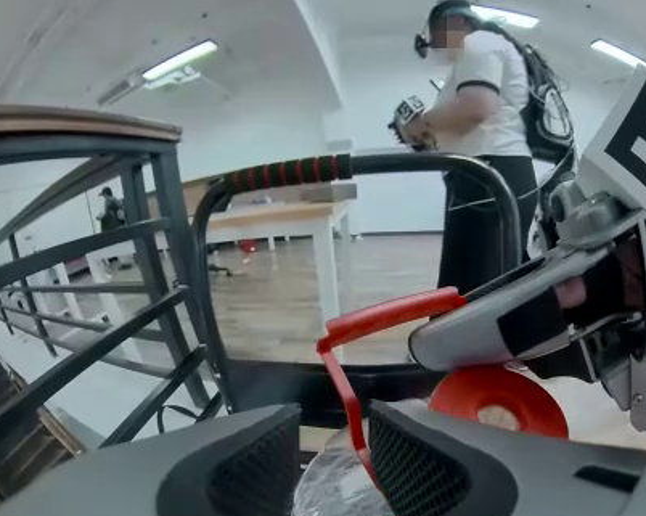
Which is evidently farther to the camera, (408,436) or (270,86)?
(270,86)

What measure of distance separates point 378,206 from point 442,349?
4.061 m

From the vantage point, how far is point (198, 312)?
0.592 m

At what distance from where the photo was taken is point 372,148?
3.698m

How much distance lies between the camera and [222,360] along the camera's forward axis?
1.268 feet

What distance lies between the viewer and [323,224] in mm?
685

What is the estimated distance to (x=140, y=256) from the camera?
23.88 inches

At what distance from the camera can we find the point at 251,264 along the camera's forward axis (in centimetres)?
315.8

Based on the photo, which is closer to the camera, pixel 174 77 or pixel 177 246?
pixel 177 246

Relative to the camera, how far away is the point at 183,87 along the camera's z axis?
12.443ft

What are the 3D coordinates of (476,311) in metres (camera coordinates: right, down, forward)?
(0.078, 0.026, 0.109)

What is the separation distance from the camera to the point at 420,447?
64 mm

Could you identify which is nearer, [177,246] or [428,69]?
[177,246]

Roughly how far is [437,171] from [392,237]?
12.602 feet

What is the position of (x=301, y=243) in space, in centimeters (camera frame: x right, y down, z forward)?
(-36.9, -24.9, 415.7)

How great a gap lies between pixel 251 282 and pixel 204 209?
7.122 ft

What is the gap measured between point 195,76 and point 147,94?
2036 millimetres
